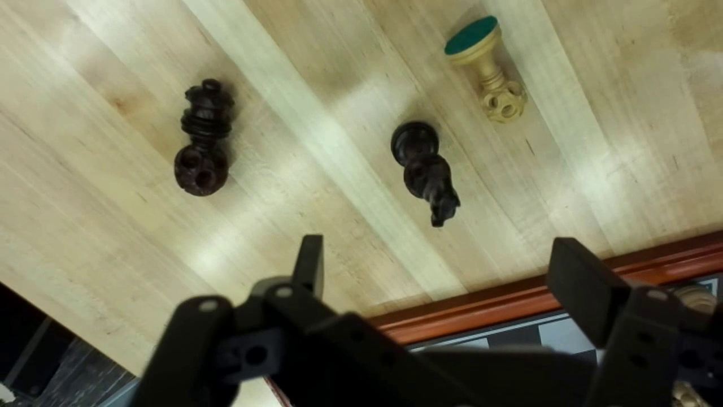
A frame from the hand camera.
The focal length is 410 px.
Which one is deeper in the image, the surface at x=52, y=247 or the surface at x=271, y=99?
The surface at x=52, y=247 is the farther one.
Could you estimate how far the surface at x=698, y=275 is from the camera? Roughly is fine.
30 centimeters.
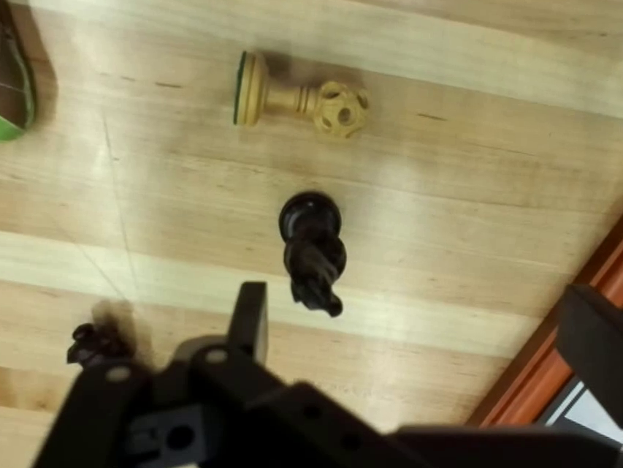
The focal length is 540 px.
Which one is deeper in the image, the surface at x=37, y=446 or the surface at x=559, y=249?
The surface at x=37, y=446 is the farther one.
Could you estimate how far the surface at x=8, y=344 is from the camera? Roughly is fine.
28 centimeters.
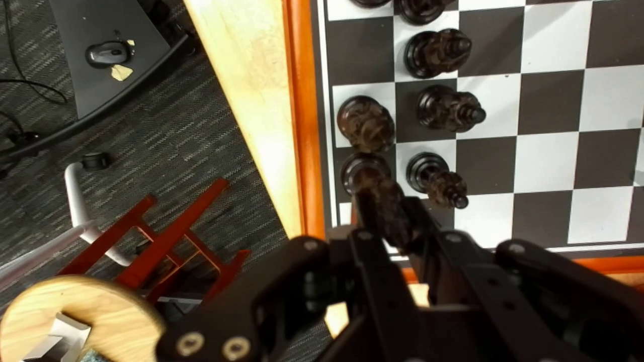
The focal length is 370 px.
Which one is deeper in the image, the surface at x=378, y=56 or the surface at x=184, y=116?
The surface at x=184, y=116 is the farther one.
Could you estimate how far the surface at x=215, y=179 is from the camera? Roughly is fine.
133 centimeters.
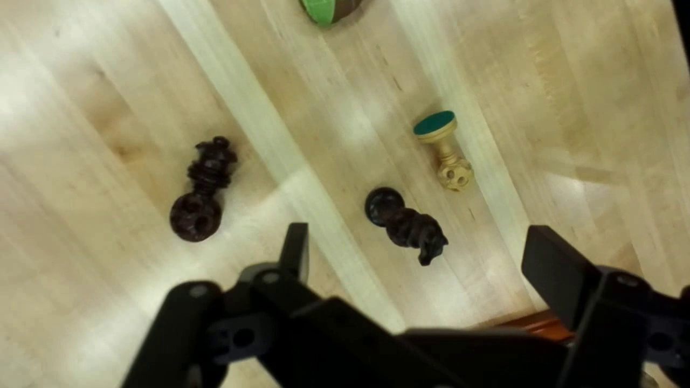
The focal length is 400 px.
Could you estimate how far the surface at x=193, y=43 is from the camera? Roughly is fine.
25 centimeters.
